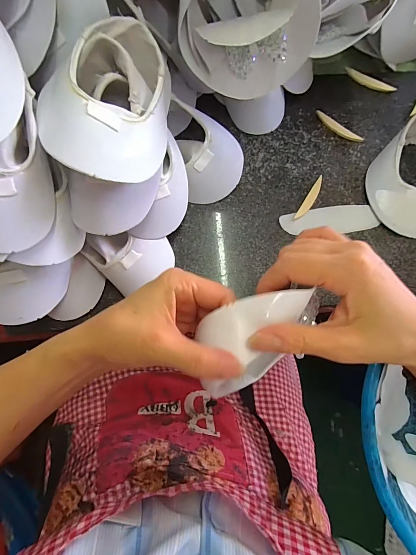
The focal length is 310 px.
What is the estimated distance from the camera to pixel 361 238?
0.39m

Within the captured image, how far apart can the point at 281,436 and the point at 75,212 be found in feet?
1.25

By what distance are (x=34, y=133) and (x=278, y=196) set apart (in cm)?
28.0

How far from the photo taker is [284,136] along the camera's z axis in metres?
0.43

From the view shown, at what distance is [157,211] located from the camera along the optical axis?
1.140 feet

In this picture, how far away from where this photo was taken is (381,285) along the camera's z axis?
18.5cm

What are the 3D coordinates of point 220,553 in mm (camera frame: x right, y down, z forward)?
(8, 182, 204)

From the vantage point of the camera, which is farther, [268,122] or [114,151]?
[268,122]

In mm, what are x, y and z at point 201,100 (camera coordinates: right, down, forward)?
(-9, -245, 428)

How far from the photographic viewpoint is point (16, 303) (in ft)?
0.99

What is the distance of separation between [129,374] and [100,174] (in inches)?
11.81

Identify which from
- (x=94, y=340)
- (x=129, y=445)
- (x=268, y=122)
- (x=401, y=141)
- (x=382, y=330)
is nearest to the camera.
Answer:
(x=382, y=330)

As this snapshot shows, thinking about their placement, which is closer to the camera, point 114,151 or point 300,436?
point 114,151

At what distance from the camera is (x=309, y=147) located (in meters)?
0.42

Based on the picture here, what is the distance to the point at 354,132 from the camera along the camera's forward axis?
430mm

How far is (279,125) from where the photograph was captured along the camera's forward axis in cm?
42.9

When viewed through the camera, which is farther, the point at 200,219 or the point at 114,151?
the point at 200,219

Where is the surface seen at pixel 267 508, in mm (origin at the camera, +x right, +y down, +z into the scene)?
(49, 191, 256)

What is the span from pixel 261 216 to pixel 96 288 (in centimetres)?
22.0

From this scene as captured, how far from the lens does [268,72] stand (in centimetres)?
31.6

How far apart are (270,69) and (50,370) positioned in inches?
13.37

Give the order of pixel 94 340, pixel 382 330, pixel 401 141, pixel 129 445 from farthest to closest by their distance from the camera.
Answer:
pixel 401 141 > pixel 129 445 > pixel 94 340 > pixel 382 330

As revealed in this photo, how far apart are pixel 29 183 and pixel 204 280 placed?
0.15m
